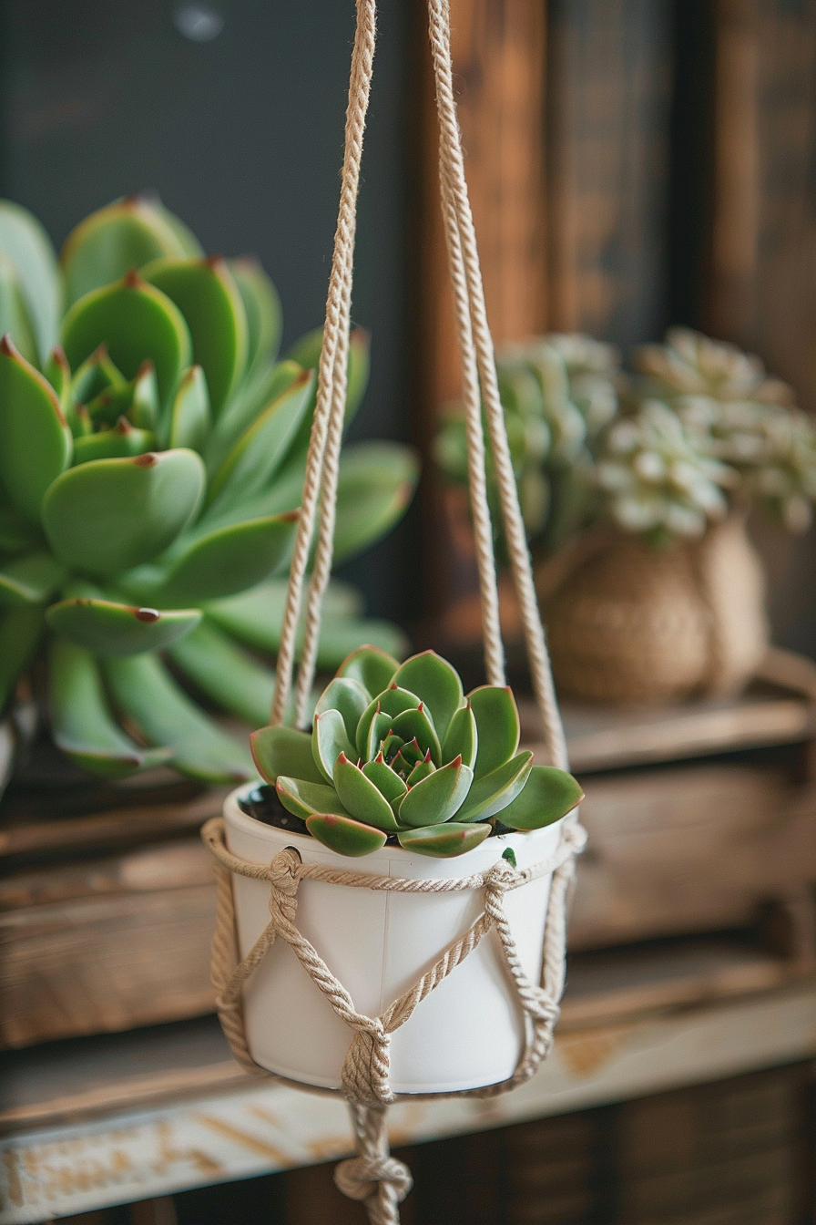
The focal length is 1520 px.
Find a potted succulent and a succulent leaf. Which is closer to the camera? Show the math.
Potted succulent: at (405, 826), depth ≈ 46.3 cm
Succulent leaf: at (216, 562), depth ≈ 59.1 cm
Comparison: 46.3 < 59.1
Closer to the camera: potted succulent
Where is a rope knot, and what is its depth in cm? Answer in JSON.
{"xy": [367, 1064], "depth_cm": 46.6}
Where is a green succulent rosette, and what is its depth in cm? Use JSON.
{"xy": [409, 761], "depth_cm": 48.4}
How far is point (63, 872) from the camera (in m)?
0.618
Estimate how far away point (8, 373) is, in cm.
55.3
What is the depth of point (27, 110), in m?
0.797
